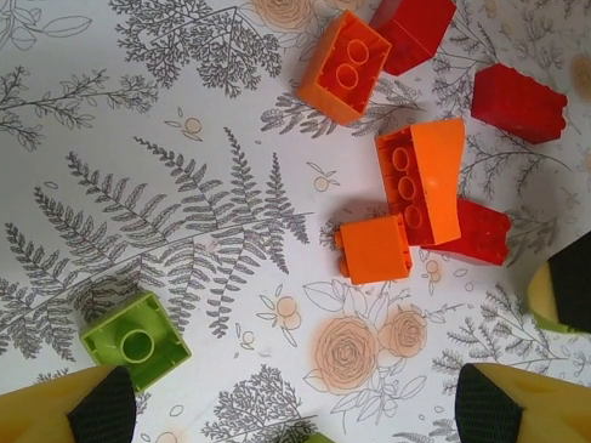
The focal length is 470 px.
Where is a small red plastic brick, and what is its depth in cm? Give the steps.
Location: (512, 102)
Opposite edges: (506, 132), (530, 78)
Apparent size = √((530 - 506)² + (132 - 78)²) = 59 px
True size ≈ 3.6 cm
Depth = focal length × true size / apparent size = 470 × 3.6 / 59 = 28.7 cm
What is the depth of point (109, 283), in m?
0.20
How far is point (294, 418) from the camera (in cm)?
23.4
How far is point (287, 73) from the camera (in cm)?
24.9
